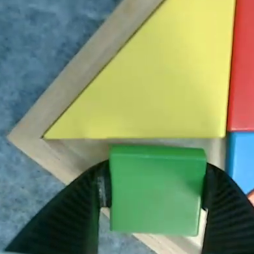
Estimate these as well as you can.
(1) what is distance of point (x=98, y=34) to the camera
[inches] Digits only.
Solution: 4.0
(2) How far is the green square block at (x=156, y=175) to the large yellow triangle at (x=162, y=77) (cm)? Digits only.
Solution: 3.7
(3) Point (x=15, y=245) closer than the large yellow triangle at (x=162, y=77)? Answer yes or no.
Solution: yes
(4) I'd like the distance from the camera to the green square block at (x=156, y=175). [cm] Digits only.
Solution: 11.0
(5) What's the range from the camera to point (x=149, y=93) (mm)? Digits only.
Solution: 105
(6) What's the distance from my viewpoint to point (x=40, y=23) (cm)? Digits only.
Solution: 10.8
